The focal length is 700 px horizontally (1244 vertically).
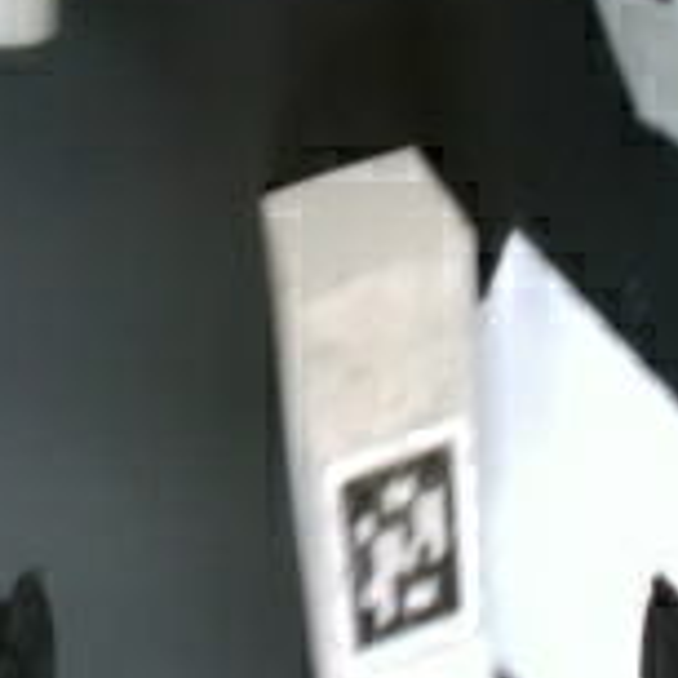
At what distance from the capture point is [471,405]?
11.8cm

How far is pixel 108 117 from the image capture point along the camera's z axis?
124mm

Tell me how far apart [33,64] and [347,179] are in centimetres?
5.7

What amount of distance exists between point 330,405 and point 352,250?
0.048 feet

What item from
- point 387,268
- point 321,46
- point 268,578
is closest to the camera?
point 387,268

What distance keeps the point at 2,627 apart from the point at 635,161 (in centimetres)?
13.0

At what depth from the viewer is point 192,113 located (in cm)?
12.7

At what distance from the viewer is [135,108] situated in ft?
0.410

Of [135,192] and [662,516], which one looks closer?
[135,192]

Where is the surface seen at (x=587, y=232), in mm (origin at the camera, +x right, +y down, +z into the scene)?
(53, -13, 152)

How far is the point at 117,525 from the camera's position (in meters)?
0.142

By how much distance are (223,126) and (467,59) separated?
4.8 centimetres

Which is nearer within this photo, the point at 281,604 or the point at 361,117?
the point at 361,117

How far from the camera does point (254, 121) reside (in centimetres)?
13.0

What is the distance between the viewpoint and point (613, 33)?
140 mm

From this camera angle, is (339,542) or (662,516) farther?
(662,516)

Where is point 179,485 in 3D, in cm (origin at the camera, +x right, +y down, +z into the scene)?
(-3.3, 1.7, 14.3)

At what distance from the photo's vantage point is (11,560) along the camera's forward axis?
0.456 ft

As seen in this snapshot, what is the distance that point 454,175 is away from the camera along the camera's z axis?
0.465ft

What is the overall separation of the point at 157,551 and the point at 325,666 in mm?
37

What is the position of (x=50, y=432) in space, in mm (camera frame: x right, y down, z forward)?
(-56, 10, 135)

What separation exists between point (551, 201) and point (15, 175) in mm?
105

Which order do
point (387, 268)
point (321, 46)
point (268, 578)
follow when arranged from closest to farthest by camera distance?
point (387, 268), point (321, 46), point (268, 578)
